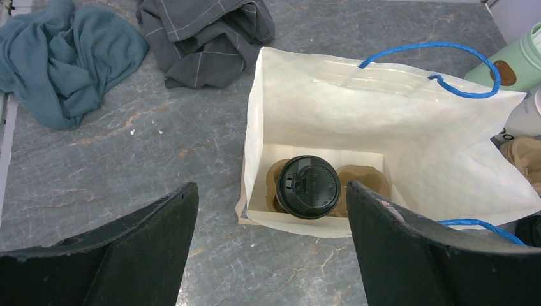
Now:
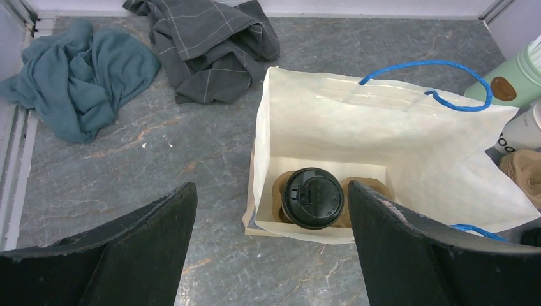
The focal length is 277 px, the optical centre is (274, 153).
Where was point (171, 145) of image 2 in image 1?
[161, 132]
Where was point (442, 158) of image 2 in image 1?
[443, 146]
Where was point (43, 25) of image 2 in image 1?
[21, 3]
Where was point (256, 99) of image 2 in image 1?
[249, 83]
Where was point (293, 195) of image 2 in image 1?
[288, 184]
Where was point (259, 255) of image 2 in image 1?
[253, 245]
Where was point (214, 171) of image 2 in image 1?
[206, 158]
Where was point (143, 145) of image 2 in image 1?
[132, 132]
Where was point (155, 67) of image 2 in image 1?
[143, 49]
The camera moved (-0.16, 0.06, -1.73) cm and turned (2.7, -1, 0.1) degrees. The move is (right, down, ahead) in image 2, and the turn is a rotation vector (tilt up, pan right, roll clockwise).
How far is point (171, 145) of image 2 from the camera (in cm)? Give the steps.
Match in image 1: (161, 132)
Lens distortion: small
With the camera's turn undone = (161, 132) rotated by (-2.7, 1, -0.1) degrees = (167, 145)
Disparity in x = 167 − 171 = -4 px, too small to triangulate
Estimated depth ≈ 51.6 cm
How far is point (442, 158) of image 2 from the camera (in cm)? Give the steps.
Match in image 1: (443, 146)
Lens distortion: small
With the camera's turn undone = (443, 146) rotated by (-2.7, 1, -0.1) degrees = (450, 159)
Disparity in x = 450 − 442 = 8 px, too small to triangulate
Estimated depth ≈ 34.9 cm
